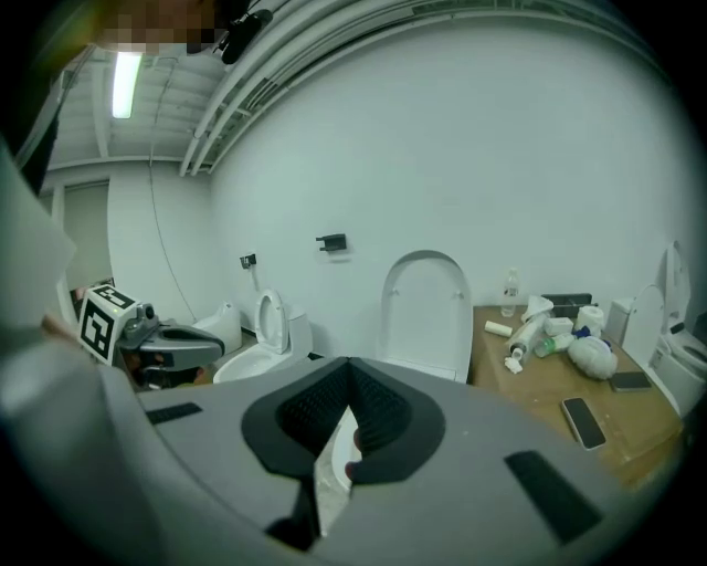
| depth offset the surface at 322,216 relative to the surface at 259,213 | -356 millimeters |
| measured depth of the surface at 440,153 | 671 millimeters |
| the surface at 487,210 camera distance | 633 millimeters |
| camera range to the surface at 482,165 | 588 millimeters |
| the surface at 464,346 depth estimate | 528 millimeters |
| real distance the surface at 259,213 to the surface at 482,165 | 1769 millimeters |
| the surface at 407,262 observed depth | 677 millimeters |
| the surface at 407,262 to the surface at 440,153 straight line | 610 millimeters |
